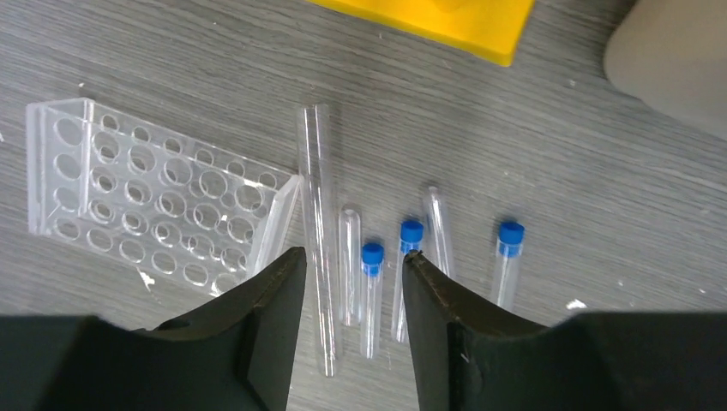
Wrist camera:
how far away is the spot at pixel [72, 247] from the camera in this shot 9.9 in.
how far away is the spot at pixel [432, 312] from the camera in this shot 3.4 in.
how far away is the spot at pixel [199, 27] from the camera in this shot 7.4 in.
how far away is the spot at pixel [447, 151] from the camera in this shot 7.8 in.
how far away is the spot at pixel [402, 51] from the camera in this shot 7.2 in.
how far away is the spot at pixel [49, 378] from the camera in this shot 1.2 in.
